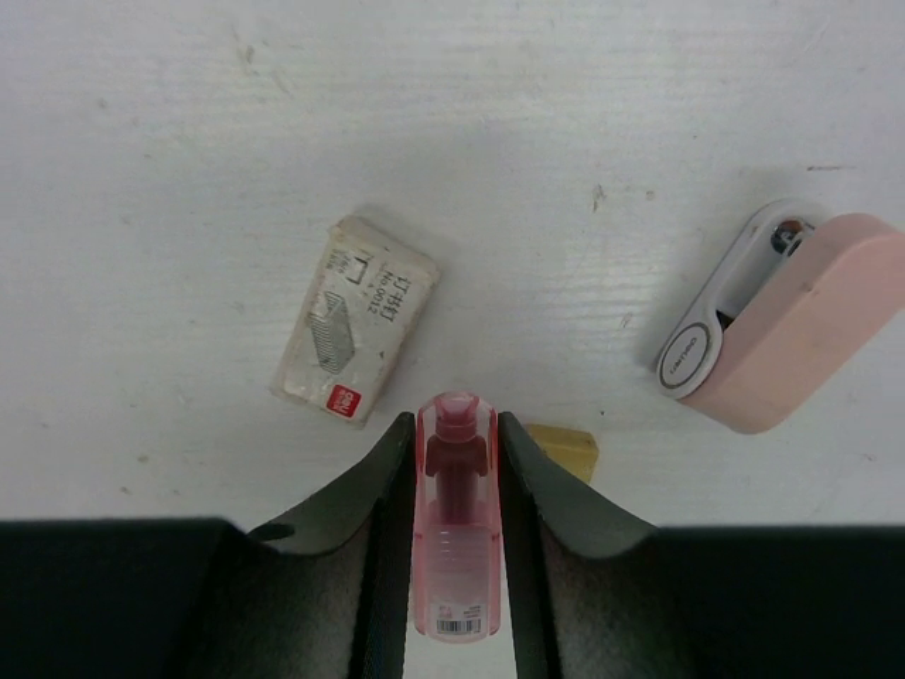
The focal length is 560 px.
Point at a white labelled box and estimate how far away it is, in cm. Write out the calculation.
Location: (354, 340)
Opposite edges: (319, 408), (392, 236)
Size in pixels = sqrt((392 - 319)^2 + (408 - 236)^2) = 187 px
Physical size: about 5.4 cm
Depth = focal length * physical size / size in pixels = 560 * 5.4 / 187 = 16.2 cm
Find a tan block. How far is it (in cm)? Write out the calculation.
Location: (569, 450)
Opposite edges: (539, 423), (596, 465)
Size in pixels = sqrt((596 - 539)^2 + (465 - 423)^2) = 71 px
Physical size: about 2.2 cm
Depth = focal length * physical size / size in pixels = 560 * 2.2 / 71 = 17.4 cm
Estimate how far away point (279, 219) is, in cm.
16.0
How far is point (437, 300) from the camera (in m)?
0.17
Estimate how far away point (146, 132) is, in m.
0.15
